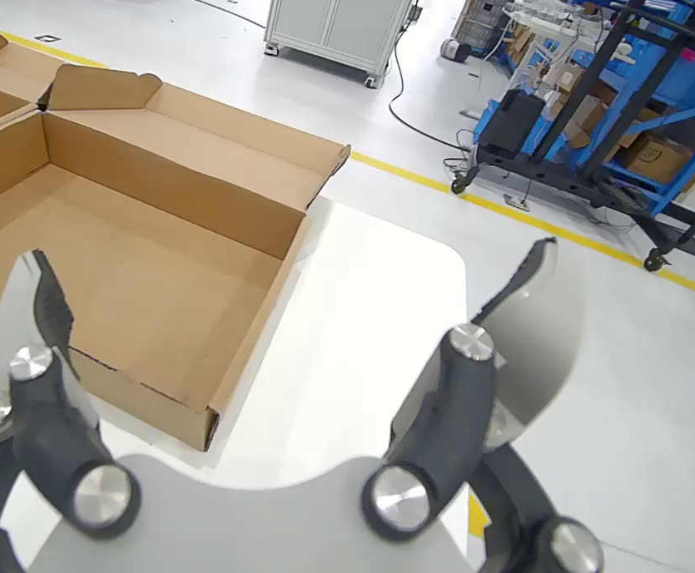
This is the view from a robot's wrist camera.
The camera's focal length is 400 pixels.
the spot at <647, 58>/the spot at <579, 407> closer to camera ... the spot at <579, 407>
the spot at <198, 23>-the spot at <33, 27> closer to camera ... the spot at <33, 27>
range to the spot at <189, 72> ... 6 ft
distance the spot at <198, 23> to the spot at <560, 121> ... 8 ft
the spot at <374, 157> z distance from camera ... 6 ft
